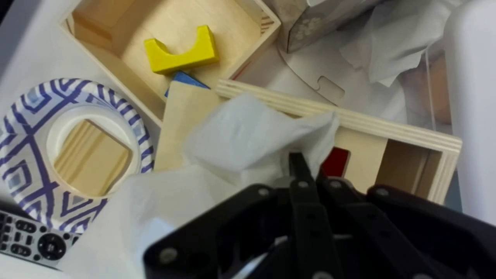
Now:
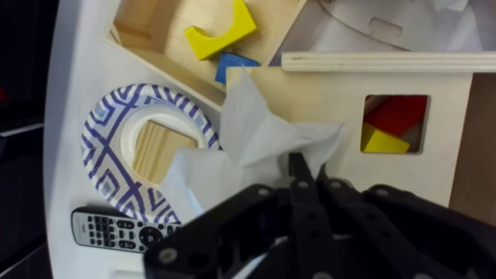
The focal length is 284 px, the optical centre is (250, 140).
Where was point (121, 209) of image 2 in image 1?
[24, 207]
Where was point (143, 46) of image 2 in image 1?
[100, 44]
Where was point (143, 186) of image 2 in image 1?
[60, 187]
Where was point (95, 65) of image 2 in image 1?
[44, 51]
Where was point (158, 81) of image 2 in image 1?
[105, 82]
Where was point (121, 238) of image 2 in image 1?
[15, 241]
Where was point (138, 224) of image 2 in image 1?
[41, 228]
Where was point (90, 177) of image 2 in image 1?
[0, 164]
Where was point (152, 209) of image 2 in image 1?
[62, 214]
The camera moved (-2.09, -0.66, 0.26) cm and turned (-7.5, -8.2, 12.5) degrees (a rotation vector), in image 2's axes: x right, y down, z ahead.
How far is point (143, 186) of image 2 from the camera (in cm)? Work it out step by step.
Match in image 1: (60, 187)
Lens distortion: small
With the camera's turn undone = (60, 187) rotated by (7.5, 8.2, -12.5) degrees = (126, 179)
Shift in x = 126 − 143 = -17 px
Pixels from centre = 126 − 250 = -124 px
Depth = (focal length × move right − pixels from centre × move ahead) / shift = (284 × (-2.09) − (-124) × 0.26) / (-17) = (-593.56 − (-32.24)) / (-17) = -561.32 / (-17) = 33.0 cm
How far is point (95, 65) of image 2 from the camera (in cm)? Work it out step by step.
Match in image 1: (44, 51)
Lens distortion: small
With the camera's turn undone = (44, 51) rotated by (7.5, 8.2, -12.5) degrees = (77, 60)
Shift in x = 77 − 95 = -18 px
Pixels from centre = 77 − 250 = -173 px
Depth = (focal length × move right − pixels from centre × move ahead) / shift = (284 × (-2.09) − (-173) × 0.26) / (-18) = (-593.56 − (-44.98)) / (-18) = -548.58 / (-18) = 30.5 cm
